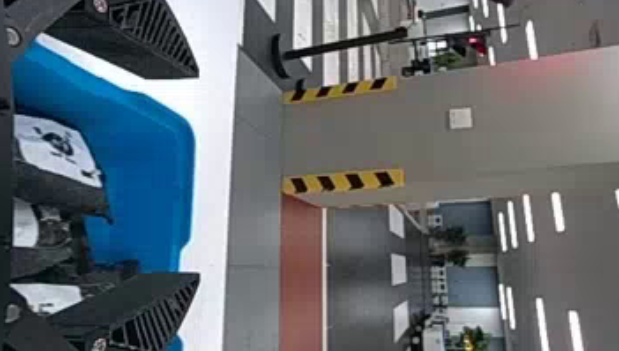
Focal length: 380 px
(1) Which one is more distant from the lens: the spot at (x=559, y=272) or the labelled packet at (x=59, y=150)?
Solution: The spot at (x=559, y=272)
